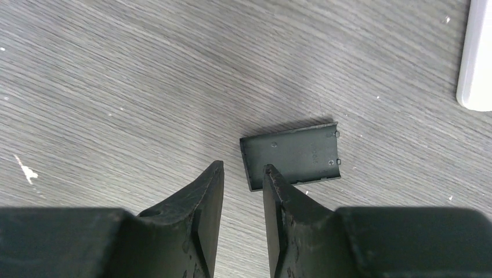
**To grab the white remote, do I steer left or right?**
right

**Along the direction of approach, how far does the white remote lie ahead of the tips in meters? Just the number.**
0.027

